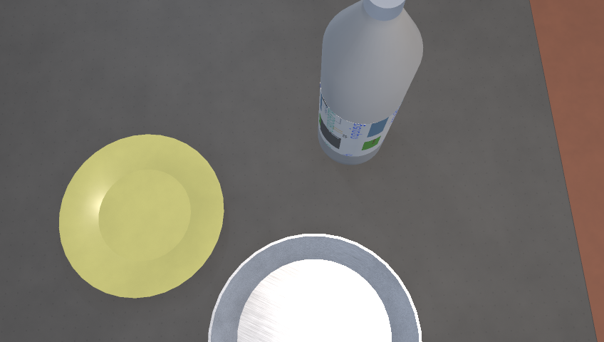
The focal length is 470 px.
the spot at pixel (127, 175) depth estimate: 62.5 cm
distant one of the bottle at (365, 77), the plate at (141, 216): the plate
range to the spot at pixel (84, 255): 59.1 cm
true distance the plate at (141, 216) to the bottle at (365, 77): 36.5 cm
